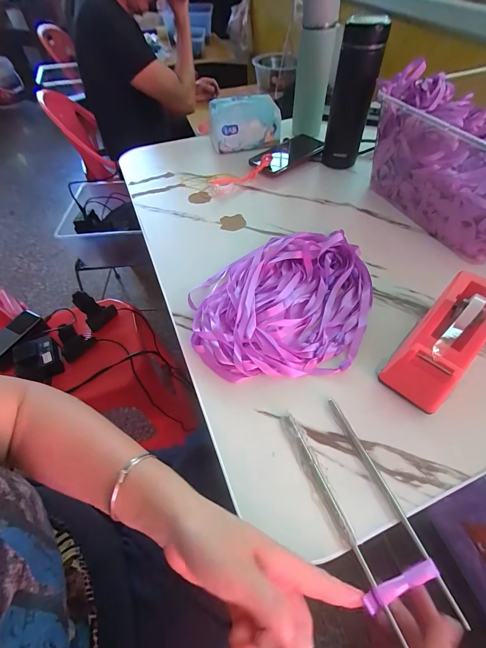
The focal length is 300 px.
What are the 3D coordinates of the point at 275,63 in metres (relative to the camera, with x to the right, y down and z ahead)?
(0.148, -1.188, 1.362)

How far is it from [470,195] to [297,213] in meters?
0.253

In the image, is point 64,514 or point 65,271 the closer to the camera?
point 64,514

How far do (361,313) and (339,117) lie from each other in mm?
441

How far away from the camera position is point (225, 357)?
0.338 m

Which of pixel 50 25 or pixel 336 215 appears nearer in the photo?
pixel 336 215

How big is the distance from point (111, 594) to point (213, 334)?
28.6 centimetres

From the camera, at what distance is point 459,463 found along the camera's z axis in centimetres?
28.3

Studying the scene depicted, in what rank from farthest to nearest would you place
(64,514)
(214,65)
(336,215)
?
(214,65) > (336,215) > (64,514)

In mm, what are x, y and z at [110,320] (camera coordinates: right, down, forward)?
(-302, -9, 682)

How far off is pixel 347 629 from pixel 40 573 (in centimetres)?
88.2

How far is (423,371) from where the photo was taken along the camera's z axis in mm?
283

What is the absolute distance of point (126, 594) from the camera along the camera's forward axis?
1.013 feet

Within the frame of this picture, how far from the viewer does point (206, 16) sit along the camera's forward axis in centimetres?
192.1

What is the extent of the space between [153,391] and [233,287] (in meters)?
0.386

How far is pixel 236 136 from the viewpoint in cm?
63.6

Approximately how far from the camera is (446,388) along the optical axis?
10.84 inches

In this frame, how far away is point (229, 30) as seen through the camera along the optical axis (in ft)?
6.863

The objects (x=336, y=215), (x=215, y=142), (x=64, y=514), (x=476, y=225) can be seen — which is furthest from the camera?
(x=215, y=142)

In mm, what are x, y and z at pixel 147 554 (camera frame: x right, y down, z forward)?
(-112, 270, 350)

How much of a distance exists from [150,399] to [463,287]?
0.606m

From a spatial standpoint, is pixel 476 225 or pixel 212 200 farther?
pixel 212 200

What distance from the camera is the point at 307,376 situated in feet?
1.092
